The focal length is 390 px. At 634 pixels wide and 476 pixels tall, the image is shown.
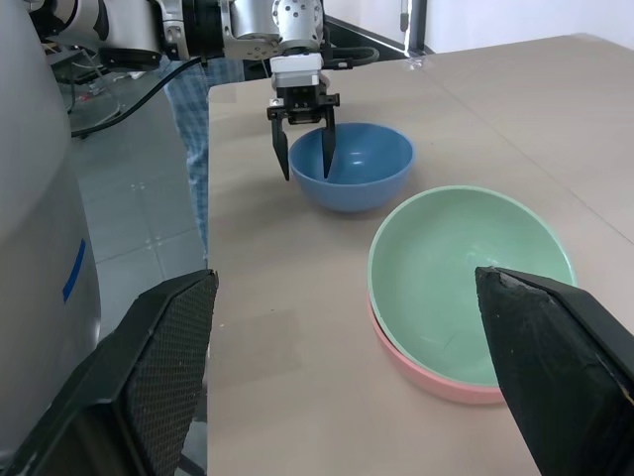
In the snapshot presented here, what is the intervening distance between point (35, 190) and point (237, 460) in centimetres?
20.6

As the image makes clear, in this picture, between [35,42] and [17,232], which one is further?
[35,42]

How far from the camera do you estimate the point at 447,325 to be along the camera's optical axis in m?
0.289

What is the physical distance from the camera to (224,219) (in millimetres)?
430

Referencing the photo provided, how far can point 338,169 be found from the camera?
1.491 feet

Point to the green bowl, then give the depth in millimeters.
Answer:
(466, 257), 293 millimeters

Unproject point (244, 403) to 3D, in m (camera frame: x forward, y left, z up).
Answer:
(0.280, 0.049, -0.118)

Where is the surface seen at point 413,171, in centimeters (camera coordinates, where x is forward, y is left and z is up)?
(47.0, -12.2, 8.2)

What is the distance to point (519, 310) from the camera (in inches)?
3.09

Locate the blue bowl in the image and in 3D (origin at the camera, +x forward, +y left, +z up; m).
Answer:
[352,164], at (0.456, -0.046, 0.088)

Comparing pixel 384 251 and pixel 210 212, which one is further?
pixel 210 212

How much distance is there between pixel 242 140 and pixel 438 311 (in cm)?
38.7

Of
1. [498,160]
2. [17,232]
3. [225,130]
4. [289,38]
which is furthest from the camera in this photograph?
[225,130]

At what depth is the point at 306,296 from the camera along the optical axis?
34.5cm

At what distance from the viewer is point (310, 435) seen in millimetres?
260

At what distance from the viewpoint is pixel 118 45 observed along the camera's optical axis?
342 mm

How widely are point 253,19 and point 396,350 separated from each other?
0.321 meters

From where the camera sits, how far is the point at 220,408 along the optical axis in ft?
0.917

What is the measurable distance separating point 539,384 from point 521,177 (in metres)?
0.438
